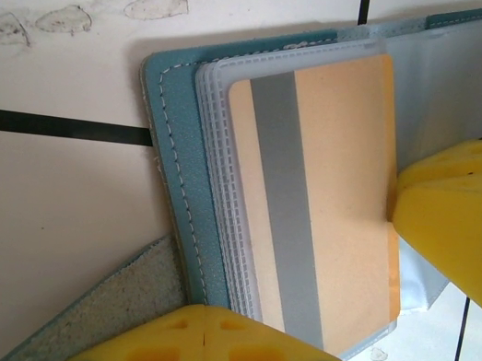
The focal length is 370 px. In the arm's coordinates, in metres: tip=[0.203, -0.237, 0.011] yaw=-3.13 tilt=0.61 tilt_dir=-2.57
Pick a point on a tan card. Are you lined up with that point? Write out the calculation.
Tan card: pixel (339, 170)
Going straight down, the gripper lands at: (197, 317)
Error right in the image ≈ 0.036 m
Error up in the image ≈ 0.038 m
Image right, in the arm's axes = (cos(yaw), sin(yaw)) = (cos(-3.13), sin(-3.13)) = (-1.000, -0.012)
Image up, in the arm's axes = (-sin(yaw), cos(yaw)) = (0.012, -1.000)
Move = error right × image right + error up × image up = 0.036 × (-1.000, -0.012) + 0.038 × (0.012, -1.000) = (-0.036, -0.038) m
Target = tip + move = (0.203, -0.237) + (-0.036, -0.038) = (0.167, -0.275) m
Distance to move = √((-0.036)² + (-0.038)²) = 0.052 m
Lined up (within 0.02 m)? 0.052 ≥ 0.02, so no
